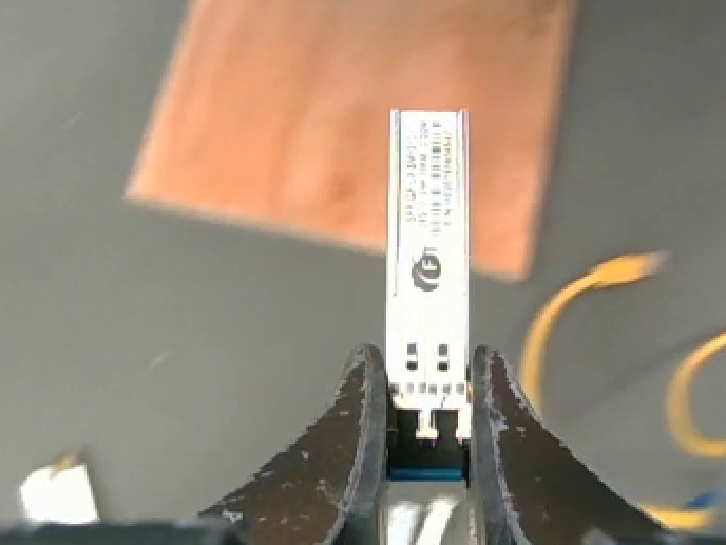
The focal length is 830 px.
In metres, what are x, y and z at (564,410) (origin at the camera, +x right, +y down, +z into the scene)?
(0.109, 0.075, 0.441)

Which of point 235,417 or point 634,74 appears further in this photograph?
point 634,74

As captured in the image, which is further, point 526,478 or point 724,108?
point 724,108

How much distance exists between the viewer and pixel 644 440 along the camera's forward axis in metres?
0.436

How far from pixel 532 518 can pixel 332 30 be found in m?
0.448

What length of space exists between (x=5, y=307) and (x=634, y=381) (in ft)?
1.117

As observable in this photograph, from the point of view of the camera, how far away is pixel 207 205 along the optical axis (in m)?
0.463

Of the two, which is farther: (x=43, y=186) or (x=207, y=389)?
(x=43, y=186)

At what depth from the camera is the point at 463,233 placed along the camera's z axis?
0.446 feet

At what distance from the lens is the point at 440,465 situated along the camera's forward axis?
0.130 metres

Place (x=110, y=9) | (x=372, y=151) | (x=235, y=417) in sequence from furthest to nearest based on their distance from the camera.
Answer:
(x=110, y=9) → (x=372, y=151) → (x=235, y=417)

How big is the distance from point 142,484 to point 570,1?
371mm

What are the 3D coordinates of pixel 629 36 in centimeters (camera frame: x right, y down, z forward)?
(16.8, -14.8, 50.1)

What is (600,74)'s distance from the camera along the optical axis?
1.619 ft

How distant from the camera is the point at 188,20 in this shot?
0.493m

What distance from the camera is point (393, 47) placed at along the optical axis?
487 mm

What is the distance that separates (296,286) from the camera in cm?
46.0

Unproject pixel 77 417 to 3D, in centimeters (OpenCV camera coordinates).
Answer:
(-14.5, 7.4, 44.4)

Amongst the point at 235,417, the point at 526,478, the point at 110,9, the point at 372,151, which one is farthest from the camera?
the point at 110,9

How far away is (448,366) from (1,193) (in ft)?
1.338

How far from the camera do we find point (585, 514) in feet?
0.251

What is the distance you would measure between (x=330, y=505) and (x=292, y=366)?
370 mm

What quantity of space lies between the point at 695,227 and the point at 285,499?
43.8 centimetres
